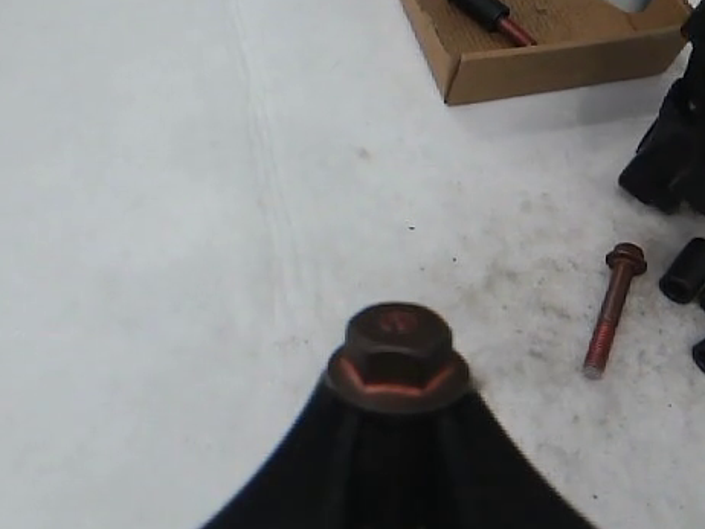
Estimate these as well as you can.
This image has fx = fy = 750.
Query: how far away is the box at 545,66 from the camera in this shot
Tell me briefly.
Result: I'd estimate 0.427 m.
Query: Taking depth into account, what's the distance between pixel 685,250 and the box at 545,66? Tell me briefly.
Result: Around 0.130 m.
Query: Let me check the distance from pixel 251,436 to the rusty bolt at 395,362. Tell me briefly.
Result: Around 0.247 m, point to point.
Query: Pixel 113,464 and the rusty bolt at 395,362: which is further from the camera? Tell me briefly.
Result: That would be pixel 113,464.
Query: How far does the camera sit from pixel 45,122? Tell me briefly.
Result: 0.408 m, roughly.
